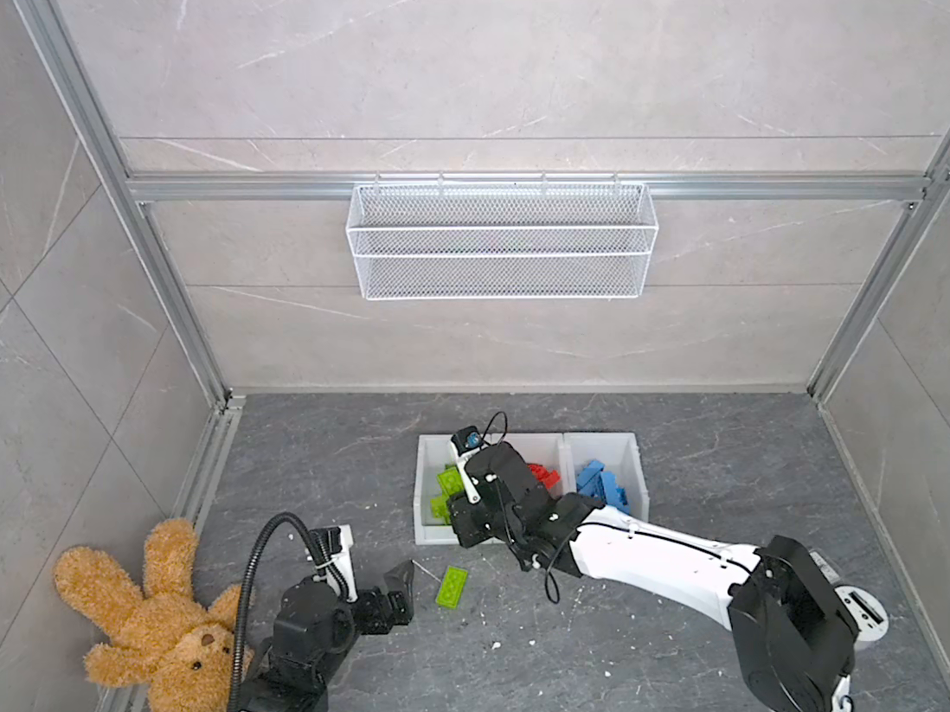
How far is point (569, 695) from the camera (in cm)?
86.3
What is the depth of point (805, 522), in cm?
105.2
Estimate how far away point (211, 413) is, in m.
1.27
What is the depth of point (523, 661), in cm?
89.5
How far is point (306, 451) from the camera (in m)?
1.14
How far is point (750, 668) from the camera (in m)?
0.53
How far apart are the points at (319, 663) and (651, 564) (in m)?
0.36
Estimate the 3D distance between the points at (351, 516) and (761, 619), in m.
0.72
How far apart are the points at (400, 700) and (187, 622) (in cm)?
30.7
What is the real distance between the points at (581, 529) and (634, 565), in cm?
7.0
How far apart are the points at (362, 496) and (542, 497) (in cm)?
46.4
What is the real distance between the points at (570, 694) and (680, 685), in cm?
15.4
